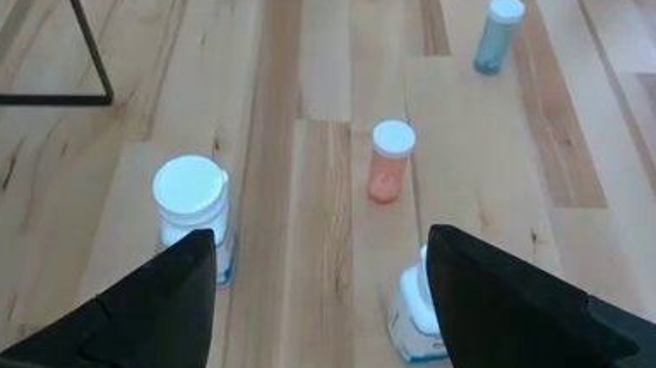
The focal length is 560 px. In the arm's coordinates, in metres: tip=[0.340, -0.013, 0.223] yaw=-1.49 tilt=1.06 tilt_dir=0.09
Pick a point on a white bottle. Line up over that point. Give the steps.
White bottle: pixel (189, 182)
Spot straight below the gripper: below the picture
Offset right in the picture ≈ -0.057 m
Offset up in the picture ≈ 0.130 m
Picture right, in the arm's axes = (cos(yaw), sin(yaw)) = (cos(-1.49), sin(-1.49)) = (0.081, -0.997)
Picture up, in the arm's axes = (-sin(yaw), cos(yaw)) = (0.997, 0.081)
Move = offset right × picture right + offset up × picture up = -0.057 × (0.081, -0.997) + 0.130 × (0.997, 0.081) = (0.125, 0.067) m
New position = tip + move = (0.340, -0.013) + (0.125, 0.067) = (0.465, 0.054) m
Distance to move = √(0.125² + 0.067²) = 0.142 m
Lined up before moving (within 0.02 m)? 0.142 ≥ 0.02, so no
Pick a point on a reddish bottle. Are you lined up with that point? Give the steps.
Reddish bottle: pixel (394, 136)
Spot straight below the gripper: below the picture
Offset right in the picture ≈ 0.065 m
Offset up in the picture ≈ 0.180 m
Picture right, in the arm's axes = (cos(yaw), sin(yaw)) = (cos(-1.49), sin(-1.49)) = (0.081, -0.997)
Picture up, in the arm's axes = (-sin(yaw), cos(yaw)) = (0.997, 0.081)
Move = offset right × picture right + offset up × picture up = 0.065 × (0.081, -0.997) + 0.180 × (0.997, 0.081) = (0.185, -0.050) m
New position = tip + move = (0.340, -0.013) + (0.185, -0.050) = (0.525, -0.063) m
Distance to move = √(0.185² + (-0.050)²) = 0.192 m
Lined up (within 0.02 m)? 0.192 ≥ 0.02, so no
